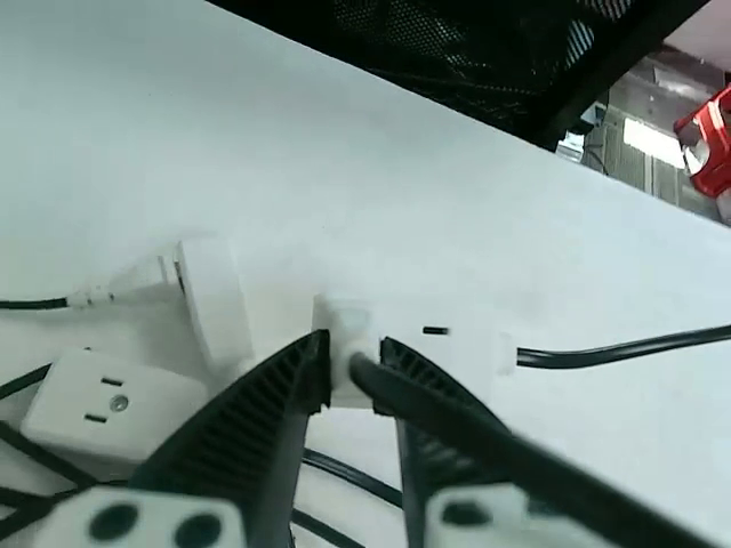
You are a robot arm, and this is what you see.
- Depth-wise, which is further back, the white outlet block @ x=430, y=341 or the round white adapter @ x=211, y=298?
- The white outlet block
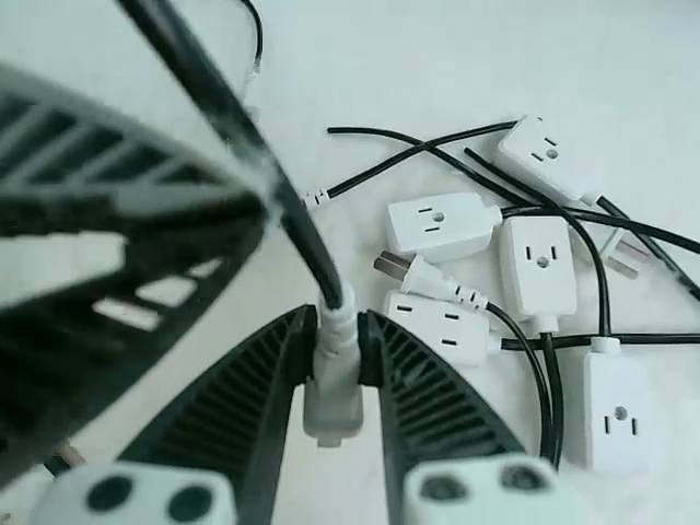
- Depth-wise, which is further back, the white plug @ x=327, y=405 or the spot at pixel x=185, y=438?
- The white plug @ x=327, y=405
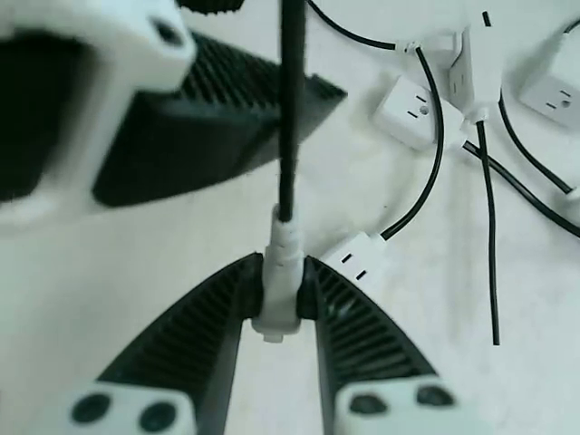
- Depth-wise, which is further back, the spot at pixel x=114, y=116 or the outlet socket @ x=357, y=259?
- The outlet socket @ x=357, y=259
